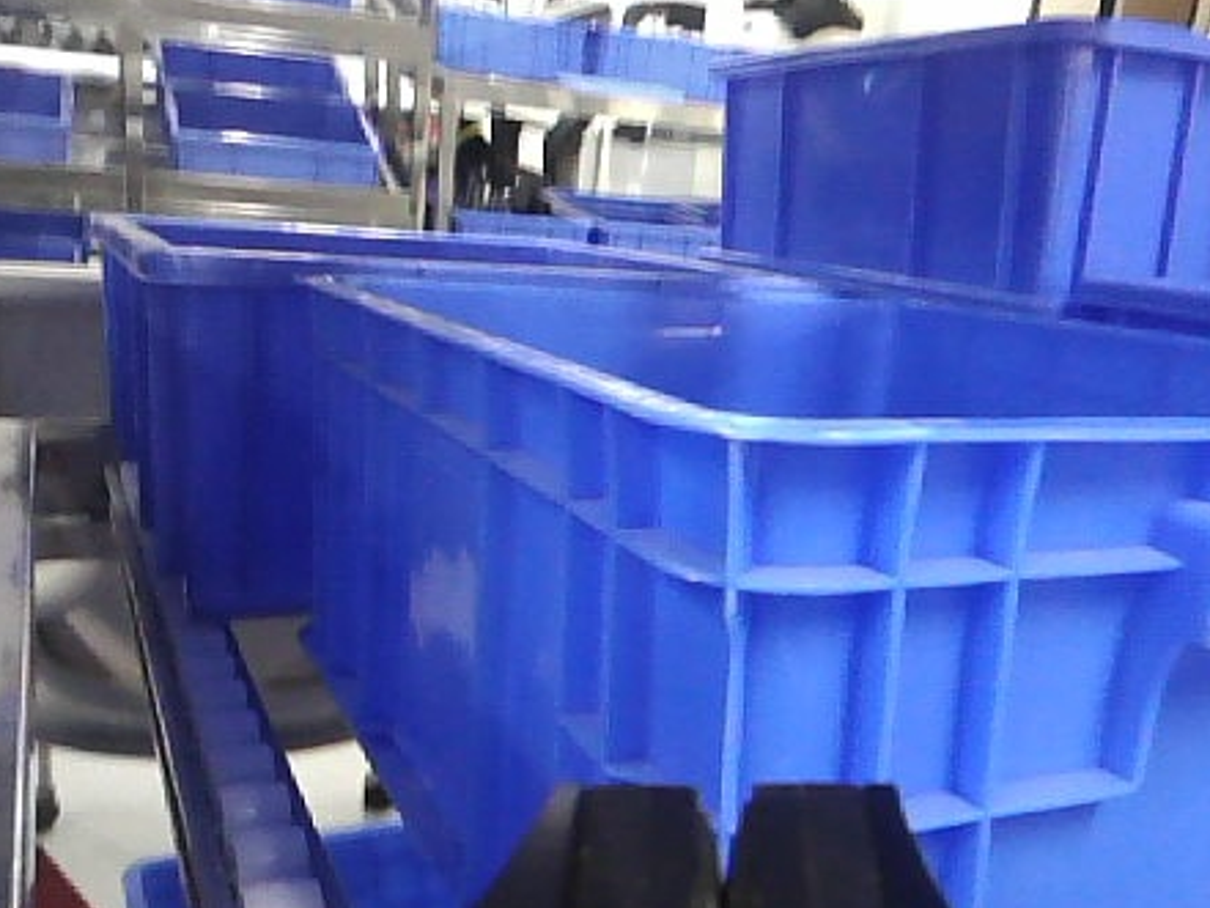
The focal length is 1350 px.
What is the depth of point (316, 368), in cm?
58.6
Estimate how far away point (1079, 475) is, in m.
0.277
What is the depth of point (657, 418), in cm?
25.7
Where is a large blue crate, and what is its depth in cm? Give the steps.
Pixel: (1038, 157)
Endpoints: (1092, 23), (1092, 275)
Size in pixels = 275 − 23 = 252 px
Physical size ≈ 14.6 cm
Distance = focal length × physical size / size in pixels = 1350 × 14.6 / 252 = 78.2 cm
